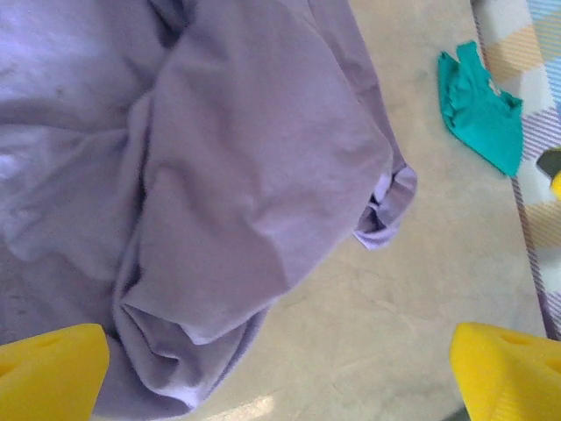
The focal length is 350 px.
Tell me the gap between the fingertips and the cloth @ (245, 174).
Approx. 0.154 metres.
